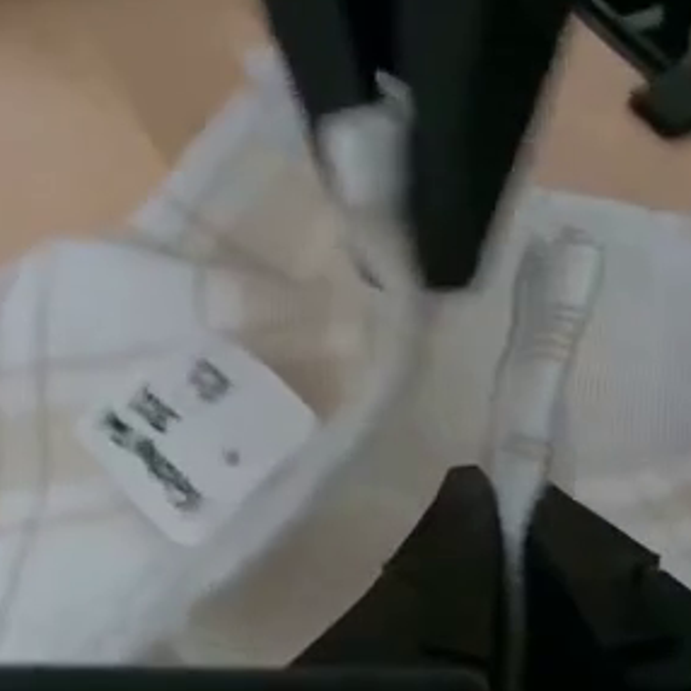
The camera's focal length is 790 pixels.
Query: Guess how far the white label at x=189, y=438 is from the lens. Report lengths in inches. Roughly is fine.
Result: ~6 in.
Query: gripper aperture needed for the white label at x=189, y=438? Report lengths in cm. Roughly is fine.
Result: ~4 cm.
